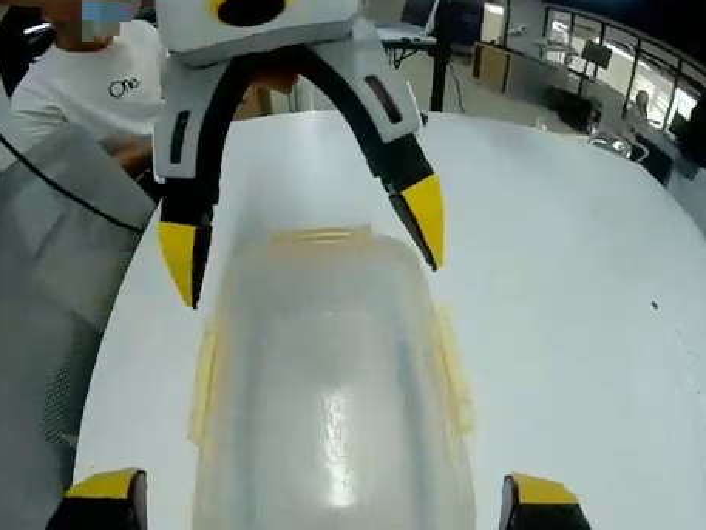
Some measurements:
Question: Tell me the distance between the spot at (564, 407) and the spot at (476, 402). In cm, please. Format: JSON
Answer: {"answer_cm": 7.8}

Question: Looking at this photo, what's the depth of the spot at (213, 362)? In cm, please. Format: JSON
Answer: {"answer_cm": 20.5}

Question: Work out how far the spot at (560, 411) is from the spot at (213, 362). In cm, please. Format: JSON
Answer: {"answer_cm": 25.7}

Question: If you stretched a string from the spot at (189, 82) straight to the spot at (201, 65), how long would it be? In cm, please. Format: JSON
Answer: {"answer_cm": 1.0}

